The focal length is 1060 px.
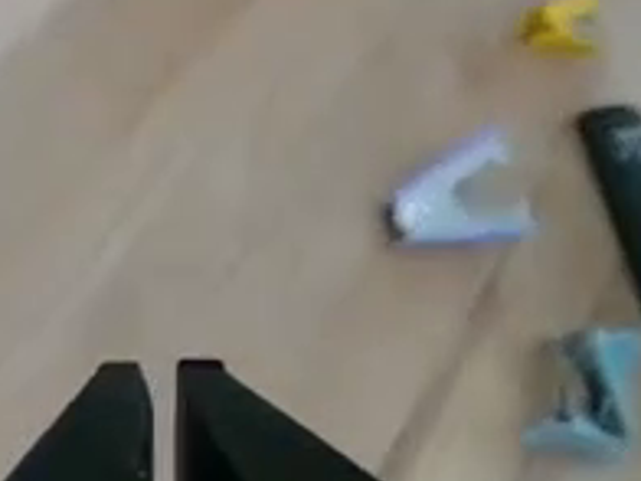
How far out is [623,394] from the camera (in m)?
0.43

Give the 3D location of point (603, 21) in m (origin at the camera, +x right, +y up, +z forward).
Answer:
(0.127, 0.103, 0.541)

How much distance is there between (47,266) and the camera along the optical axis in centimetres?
30.9

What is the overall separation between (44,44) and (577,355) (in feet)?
0.76

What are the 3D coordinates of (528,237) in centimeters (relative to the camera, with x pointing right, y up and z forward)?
(7.9, 0.2, 45.9)

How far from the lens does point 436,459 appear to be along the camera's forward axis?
1.282 ft

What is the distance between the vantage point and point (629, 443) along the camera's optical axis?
17.13 inches

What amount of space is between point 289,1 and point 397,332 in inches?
5.08

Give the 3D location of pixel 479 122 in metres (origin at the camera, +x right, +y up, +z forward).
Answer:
(0.061, 0.048, 0.460)

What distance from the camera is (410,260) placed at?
41.0cm

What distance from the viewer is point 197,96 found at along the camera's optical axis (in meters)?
0.36

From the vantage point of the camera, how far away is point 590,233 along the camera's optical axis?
19.12 inches

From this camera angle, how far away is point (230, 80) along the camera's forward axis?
378 millimetres

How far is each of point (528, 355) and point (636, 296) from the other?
0.08 meters

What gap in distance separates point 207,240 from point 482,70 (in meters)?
0.17

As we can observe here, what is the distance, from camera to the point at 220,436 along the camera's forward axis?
0.290ft
